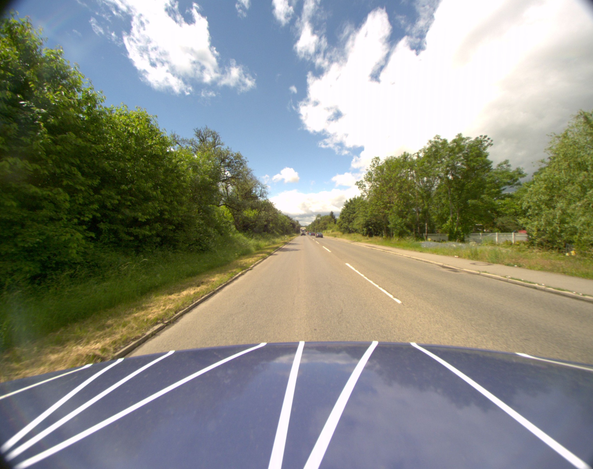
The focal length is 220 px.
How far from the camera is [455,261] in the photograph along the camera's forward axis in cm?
1091

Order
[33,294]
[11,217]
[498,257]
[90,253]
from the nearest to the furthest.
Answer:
[11,217] < [33,294] < [90,253] < [498,257]

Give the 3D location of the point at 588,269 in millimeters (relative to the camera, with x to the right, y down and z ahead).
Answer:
(9069, 1081, 6465)

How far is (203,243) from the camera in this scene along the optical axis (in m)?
14.1

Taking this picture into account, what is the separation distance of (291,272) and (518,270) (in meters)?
8.97

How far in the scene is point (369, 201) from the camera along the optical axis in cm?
3670

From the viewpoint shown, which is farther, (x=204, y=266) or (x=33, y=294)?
(x=204, y=266)

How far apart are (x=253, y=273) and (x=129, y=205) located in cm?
504

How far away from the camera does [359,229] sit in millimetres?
43236

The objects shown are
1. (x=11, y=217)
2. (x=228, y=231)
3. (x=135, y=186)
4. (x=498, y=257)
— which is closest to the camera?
(x=11, y=217)

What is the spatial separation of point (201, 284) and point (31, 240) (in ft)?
12.4

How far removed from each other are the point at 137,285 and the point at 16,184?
139 inches

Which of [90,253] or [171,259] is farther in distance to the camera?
[171,259]

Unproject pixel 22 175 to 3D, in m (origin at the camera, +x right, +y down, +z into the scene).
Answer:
(-5.91, -1.26, 4.85)

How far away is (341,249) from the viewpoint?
20106 mm

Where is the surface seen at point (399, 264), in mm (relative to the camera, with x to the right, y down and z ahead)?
(5356, 1558, 11039)

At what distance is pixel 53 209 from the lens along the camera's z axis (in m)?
5.60

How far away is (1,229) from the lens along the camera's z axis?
5.16 m

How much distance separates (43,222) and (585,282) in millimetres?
14411

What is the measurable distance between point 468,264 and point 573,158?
17.6 feet

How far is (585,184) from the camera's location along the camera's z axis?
29.6ft

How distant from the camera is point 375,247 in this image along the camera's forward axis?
2121 centimetres

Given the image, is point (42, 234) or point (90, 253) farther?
point (90, 253)
